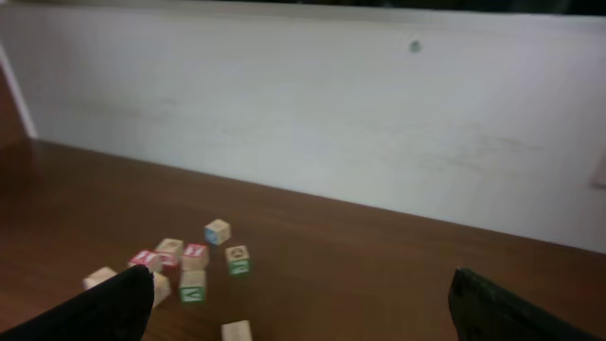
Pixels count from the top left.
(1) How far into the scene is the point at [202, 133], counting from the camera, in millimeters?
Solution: 756 millimeters
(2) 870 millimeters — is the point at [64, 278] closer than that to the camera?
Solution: yes
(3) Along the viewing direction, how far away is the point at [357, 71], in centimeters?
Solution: 59.2 centimeters
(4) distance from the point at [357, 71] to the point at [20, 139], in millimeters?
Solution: 1011 millimeters
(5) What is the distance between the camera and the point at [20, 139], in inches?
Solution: 36.0 inches
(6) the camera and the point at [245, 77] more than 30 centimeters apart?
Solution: yes
